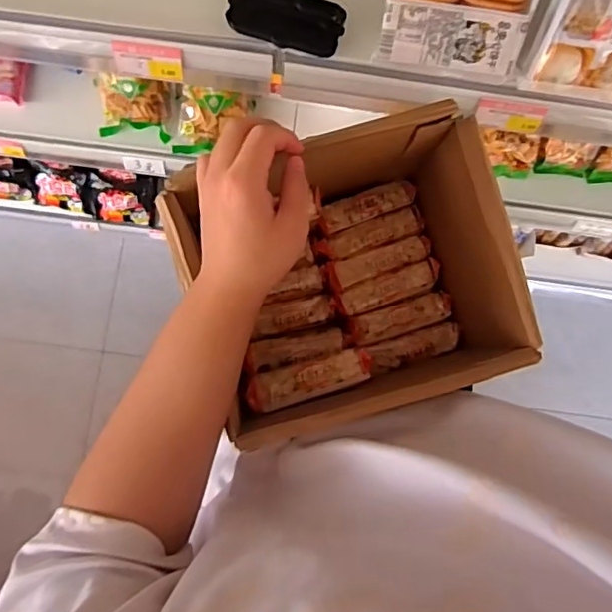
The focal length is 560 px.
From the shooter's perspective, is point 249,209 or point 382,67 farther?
point 382,67

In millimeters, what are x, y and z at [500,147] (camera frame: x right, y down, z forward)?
(318, -260, 890)

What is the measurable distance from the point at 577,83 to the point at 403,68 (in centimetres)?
16.7

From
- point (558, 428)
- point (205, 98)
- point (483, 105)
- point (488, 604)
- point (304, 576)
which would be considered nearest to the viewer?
point (488, 604)

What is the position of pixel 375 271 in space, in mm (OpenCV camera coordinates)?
(78, -40, 622)

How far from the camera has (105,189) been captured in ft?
4.41

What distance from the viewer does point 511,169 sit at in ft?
2.96

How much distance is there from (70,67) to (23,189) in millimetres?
585

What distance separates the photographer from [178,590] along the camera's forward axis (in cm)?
34.7

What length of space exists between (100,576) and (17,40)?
0.51 meters

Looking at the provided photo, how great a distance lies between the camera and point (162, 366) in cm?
42.1

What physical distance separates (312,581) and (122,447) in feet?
0.59

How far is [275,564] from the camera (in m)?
0.34

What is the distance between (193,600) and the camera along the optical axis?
13.03 inches

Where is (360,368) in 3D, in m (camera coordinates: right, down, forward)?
(0.054, 0.060, 0.548)

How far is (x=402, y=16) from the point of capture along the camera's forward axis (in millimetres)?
494

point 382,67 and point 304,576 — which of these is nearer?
point 304,576

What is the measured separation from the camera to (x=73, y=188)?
1356 mm

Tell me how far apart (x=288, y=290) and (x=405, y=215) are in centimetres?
16.0

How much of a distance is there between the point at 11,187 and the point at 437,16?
120.9 centimetres

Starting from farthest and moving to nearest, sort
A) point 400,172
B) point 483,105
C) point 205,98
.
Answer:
point 205,98 → point 400,172 → point 483,105

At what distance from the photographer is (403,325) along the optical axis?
621 millimetres

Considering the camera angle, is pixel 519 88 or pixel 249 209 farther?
pixel 519 88
